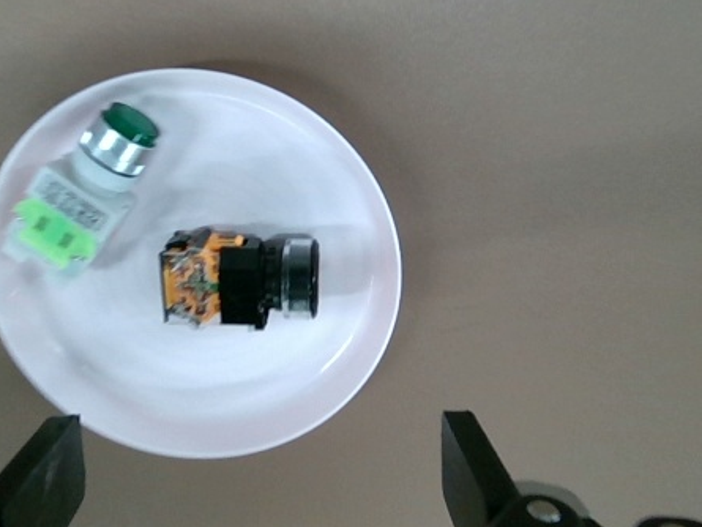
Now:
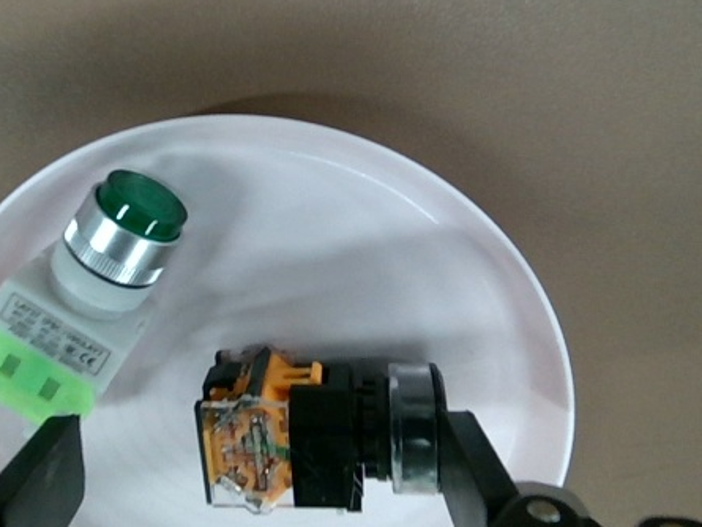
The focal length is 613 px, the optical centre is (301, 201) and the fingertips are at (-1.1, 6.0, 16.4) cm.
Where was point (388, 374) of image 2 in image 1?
[284, 244]
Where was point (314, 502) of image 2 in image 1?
[233, 320]
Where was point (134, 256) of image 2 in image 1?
[127, 154]
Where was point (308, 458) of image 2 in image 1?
[229, 289]
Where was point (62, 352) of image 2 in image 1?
[76, 215]
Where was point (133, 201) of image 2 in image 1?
[126, 120]
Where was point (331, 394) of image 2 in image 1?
[246, 250]
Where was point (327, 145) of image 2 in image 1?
[256, 95]
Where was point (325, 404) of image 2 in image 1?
[242, 256]
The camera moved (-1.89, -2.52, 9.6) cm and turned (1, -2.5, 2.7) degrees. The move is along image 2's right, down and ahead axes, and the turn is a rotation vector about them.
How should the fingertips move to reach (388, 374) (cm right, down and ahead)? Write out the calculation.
In image 1: (284, 244)
Lens distortion: small
Corrected for the turn = (284, 244) rotated by (-1, 2.5, -2.7) degrees = (313, 255)
Shift in y = 255 − 374 = -119 px
Pixels from centre = 255 − 201 = 54 px
Depth = (focal length × move down − pixels from centre × move ahead) / shift = (613 × (-2.52) − 54 × 9.6) / (-119) = (-1544.76 − 518.4) / (-119) = -2063.16 / (-119) = 17.3 cm
Right of the camera = (x − centre x) × depth / focal length = (388 − 301) × 17.3 / 613 = 2.5 cm
Down from the camera = (y − centre y) × depth / focal length = (374 − 201) × 17.3 / 613 = 4.9 cm
From the fingertips = (right, down, depth) − fingertips = (2.5, 4.9, 17.3) − (-1.1, 6.0, 16.4) = (3.6, -1.1, 0.9) cm
Between the fingers? maybe
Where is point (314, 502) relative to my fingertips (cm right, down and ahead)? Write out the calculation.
In image 1: (233, 320)
Lens distortion: small
Corrected for the turn = (233, 320) rotated by (-1, 2.5, -2.7) degrees = (266, 333)
Shift in y = 333 − 502 = -169 px
Pixels from centre = 333 − 201 = 132 px
Depth = (focal length × move down − pixels from centre × move ahead) / shift = (613 × (-2.52) − 132 × 9.6) / (-169) = (-1544.76 − 1267.2) / (-169) = -2811.96 / (-169) = 16.6 cm
Right of the camera = (x − centre x) × depth / focal length = (314 − 301) × 16.6 / 613 = 0.4 cm
Down from the camera = (y − centre y) × depth / focal length = (502 − 201) × 16.6 / 613 = 8.2 cm
From the fingertips = (right, down, depth) − fingertips = (0.4, 8.2, 16.6) − (-1.1, 6.0, 16.4) = (1.5, 2.2, 0.2) cm
Between the fingers? no
